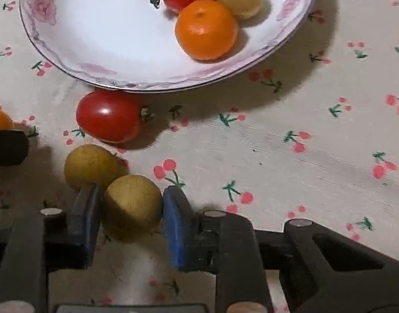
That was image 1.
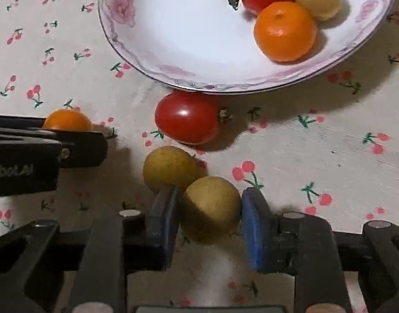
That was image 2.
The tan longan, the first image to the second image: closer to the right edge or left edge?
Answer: right edge
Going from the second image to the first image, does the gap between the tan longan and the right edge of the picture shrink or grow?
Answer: grow
